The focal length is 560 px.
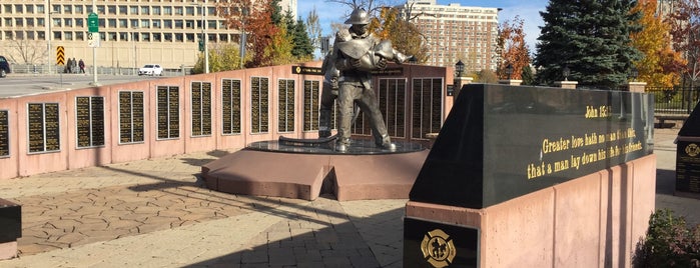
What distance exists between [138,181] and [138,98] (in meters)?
3.43

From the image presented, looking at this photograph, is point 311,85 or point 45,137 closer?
point 45,137

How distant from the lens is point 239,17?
32.2 meters

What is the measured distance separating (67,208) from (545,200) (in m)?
6.76

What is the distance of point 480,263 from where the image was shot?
3.20 m

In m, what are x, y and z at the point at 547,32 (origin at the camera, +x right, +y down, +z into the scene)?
(10.04, -5.17, 28.41)

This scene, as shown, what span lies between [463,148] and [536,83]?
91.9 feet

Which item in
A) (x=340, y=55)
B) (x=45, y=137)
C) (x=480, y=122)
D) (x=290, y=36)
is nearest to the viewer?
(x=480, y=122)

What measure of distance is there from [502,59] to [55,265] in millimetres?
42949

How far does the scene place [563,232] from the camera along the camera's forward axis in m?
4.12

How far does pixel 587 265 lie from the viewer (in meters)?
4.54

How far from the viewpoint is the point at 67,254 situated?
18.6ft

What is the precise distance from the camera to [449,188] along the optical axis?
11.0 feet

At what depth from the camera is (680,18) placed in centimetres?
3088

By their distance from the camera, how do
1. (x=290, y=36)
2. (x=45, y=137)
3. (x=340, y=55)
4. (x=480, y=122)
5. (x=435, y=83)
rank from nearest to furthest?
1. (x=480, y=122)
2. (x=340, y=55)
3. (x=45, y=137)
4. (x=435, y=83)
5. (x=290, y=36)

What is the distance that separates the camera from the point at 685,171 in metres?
9.78

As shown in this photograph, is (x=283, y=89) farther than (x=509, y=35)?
No

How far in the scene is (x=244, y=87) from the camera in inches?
610

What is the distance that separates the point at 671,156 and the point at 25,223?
1573 cm

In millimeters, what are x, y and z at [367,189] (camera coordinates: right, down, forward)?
(269, 879, 8828)

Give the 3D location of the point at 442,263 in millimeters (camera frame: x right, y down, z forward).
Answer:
(546, 769, 3309)

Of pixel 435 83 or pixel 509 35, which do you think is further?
pixel 509 35

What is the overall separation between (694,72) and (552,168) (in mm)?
32327
